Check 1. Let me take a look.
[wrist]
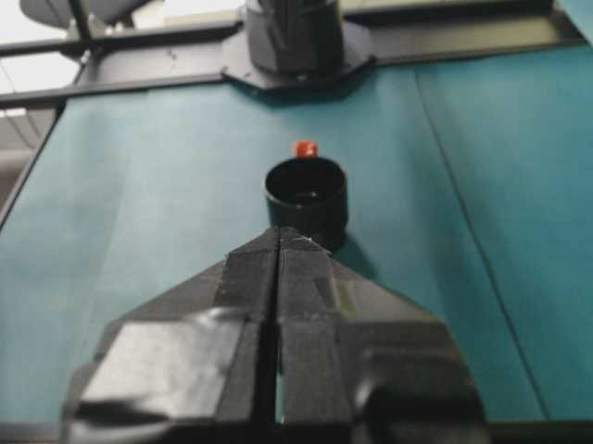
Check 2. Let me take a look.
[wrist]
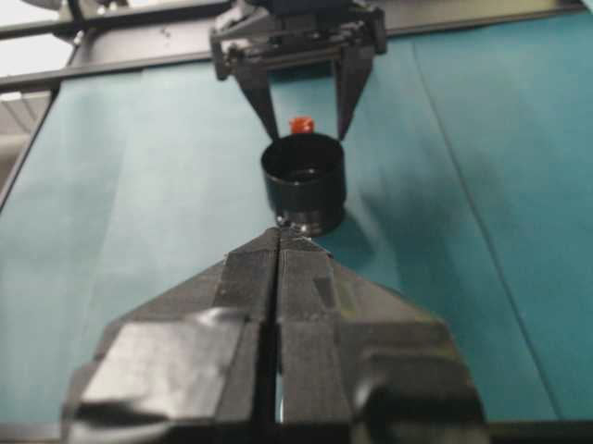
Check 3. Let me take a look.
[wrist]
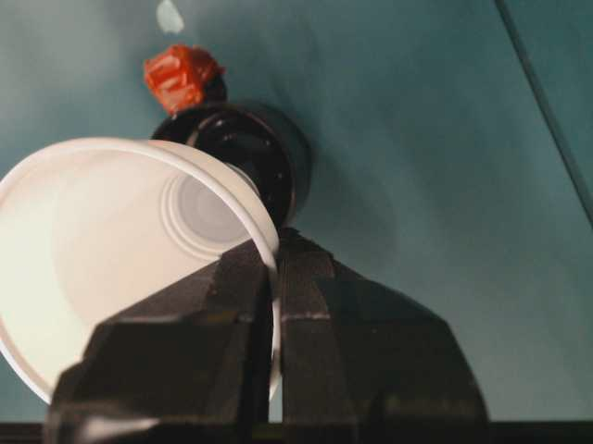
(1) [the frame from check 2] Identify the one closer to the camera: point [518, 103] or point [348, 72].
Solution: point [348, 72]
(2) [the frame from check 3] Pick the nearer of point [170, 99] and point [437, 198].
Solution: Point [170, 99] is the nearer one.
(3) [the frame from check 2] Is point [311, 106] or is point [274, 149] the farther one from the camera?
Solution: The farther one is point [311, 106].
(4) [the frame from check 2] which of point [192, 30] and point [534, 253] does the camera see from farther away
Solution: Point [192, 30], it's more distant.
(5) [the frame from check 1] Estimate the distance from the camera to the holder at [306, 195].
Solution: It's about 550 mm away.
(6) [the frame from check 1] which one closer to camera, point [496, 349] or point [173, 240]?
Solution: Looks like point [496, 349].
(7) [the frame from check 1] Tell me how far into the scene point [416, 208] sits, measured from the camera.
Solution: It's 560 mm away.
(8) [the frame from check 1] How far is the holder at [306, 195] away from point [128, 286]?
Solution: About 182 mm apart.
